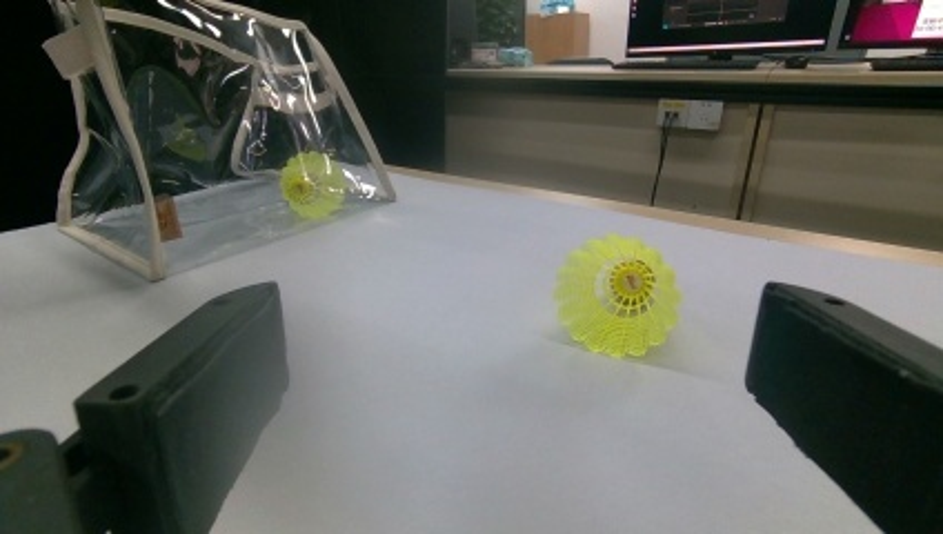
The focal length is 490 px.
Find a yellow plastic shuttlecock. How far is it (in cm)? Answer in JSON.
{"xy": [617, 294], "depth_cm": 26.8}
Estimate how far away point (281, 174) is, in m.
0.466
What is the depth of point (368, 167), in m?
0.517
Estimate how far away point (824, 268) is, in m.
0.348
